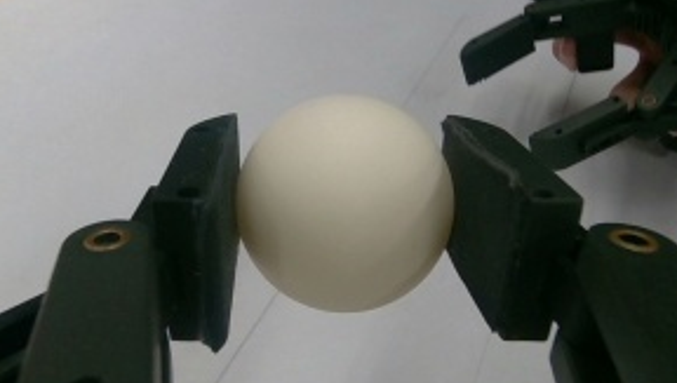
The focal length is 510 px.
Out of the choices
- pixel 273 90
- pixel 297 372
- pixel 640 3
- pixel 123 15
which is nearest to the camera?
pixel 297 372

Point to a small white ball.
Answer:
(346,203)

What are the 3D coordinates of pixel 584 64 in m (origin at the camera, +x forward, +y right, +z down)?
(0.296, 0.138, -0.071)

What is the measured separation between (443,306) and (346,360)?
54mm

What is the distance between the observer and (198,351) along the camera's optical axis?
20.6cm

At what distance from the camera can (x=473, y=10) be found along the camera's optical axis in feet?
1.40

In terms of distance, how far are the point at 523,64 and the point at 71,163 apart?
0.31m

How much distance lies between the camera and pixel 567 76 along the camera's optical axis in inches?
14.91

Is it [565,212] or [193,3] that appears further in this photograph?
[193,3]

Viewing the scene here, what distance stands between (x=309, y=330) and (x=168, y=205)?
0.16 m

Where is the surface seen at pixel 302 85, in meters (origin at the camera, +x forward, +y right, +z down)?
(0.334, -0.024, -0.069)

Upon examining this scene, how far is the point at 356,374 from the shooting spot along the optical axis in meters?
0.21

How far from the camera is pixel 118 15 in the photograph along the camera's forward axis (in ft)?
1.20

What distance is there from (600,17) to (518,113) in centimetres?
8.1

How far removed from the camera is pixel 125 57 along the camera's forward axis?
1.087 feet

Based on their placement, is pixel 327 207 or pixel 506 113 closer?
pixel 327 207

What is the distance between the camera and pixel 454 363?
0.720ft

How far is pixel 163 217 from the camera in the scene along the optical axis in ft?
0.23
